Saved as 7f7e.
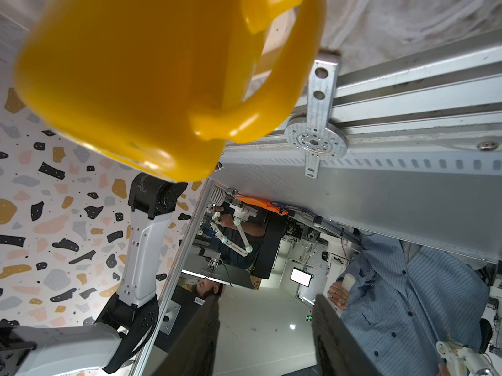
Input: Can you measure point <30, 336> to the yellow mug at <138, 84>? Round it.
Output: ~43 centimetres
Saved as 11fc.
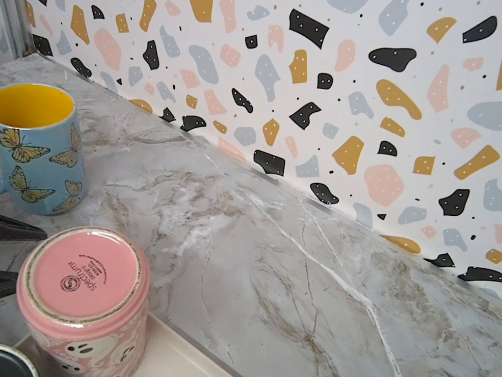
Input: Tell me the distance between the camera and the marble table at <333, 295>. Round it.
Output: ~42 centimetres
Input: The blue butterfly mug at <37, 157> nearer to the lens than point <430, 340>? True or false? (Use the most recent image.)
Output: true
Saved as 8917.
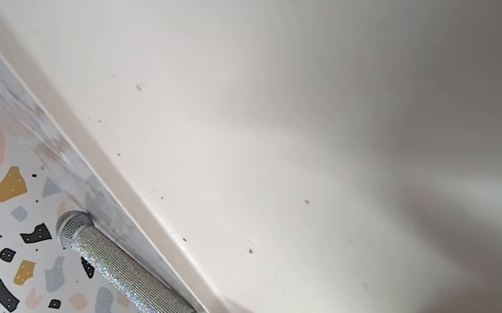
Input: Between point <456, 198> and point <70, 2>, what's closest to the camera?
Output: point <456, 198>
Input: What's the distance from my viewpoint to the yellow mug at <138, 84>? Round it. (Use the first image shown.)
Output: ~7 centimetres
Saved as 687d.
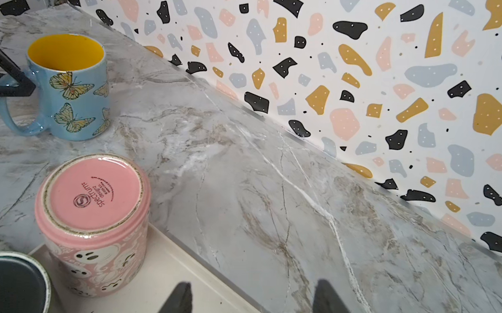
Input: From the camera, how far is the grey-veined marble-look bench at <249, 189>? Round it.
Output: ~44 centimetres
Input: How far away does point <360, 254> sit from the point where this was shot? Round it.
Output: ~42 centimetres
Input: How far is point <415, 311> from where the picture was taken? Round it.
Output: ~39 centimetres
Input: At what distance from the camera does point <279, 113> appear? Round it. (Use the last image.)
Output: ~57 centimetres
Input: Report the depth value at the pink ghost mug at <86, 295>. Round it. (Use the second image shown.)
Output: ~22 centimetres
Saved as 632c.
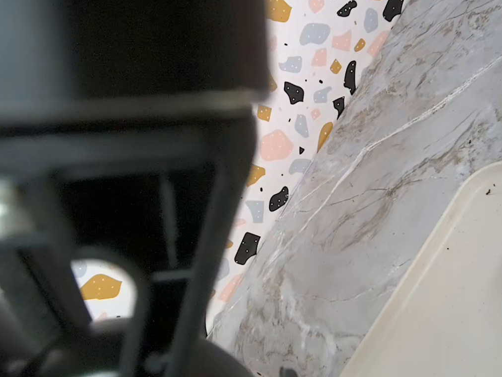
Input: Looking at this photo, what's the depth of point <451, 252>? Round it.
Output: ~28 centimetres
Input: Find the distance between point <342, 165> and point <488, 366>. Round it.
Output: ~31 centimetres
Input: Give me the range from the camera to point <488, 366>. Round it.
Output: ~22 centimetres
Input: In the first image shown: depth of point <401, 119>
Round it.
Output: ~15 centimetres
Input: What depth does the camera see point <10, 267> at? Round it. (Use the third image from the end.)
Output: ~60 centimetres
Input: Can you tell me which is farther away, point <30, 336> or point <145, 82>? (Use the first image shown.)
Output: point <30, 336>
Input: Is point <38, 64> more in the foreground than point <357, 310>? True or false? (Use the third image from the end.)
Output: false
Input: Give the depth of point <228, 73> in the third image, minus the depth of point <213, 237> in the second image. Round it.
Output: -35 centimetres
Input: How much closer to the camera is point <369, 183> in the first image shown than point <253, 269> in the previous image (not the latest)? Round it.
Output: 9 centimetres
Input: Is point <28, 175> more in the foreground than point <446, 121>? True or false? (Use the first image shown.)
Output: false
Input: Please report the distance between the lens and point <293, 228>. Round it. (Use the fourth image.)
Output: ~42 centimetres
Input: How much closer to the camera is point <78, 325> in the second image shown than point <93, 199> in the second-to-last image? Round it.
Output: 4 centimetres
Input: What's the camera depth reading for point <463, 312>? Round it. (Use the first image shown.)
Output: ~63 centimetres
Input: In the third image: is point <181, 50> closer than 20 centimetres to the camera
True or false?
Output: true
